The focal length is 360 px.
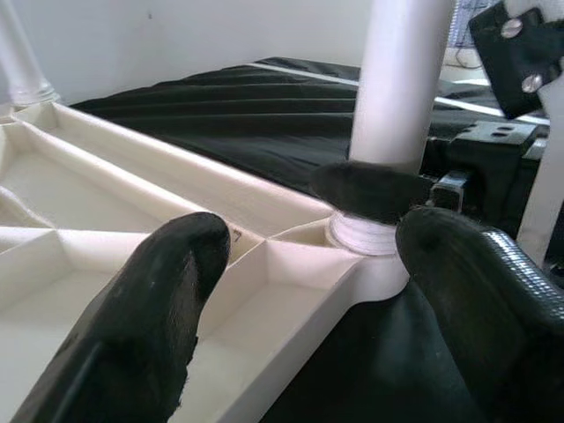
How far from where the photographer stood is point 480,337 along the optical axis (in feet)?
0.22

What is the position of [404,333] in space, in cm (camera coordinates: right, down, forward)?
(6.3, 6.6, 18.8)

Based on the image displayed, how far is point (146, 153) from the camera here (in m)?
0.30

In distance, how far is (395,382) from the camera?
0.545ft

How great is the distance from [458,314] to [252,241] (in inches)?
5.55

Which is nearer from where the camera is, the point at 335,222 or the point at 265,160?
the point at 335,222

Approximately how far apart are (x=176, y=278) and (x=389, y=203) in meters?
0.12

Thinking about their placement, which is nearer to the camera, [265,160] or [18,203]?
[18,203]

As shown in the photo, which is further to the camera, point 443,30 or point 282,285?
point 282,285

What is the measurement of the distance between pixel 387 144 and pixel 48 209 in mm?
236

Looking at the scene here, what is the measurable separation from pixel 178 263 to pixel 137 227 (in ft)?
0.60

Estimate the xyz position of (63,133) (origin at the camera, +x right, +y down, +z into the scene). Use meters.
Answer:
(-0.238, -0.081, 0.371)

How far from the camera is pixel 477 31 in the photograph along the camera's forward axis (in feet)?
0.41

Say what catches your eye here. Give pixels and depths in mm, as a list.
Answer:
- leg socket (361,233): 186 mm

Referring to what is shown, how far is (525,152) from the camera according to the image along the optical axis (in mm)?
131

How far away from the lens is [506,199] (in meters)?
0.14

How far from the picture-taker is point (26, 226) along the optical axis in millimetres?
229

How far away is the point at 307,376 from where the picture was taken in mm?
170
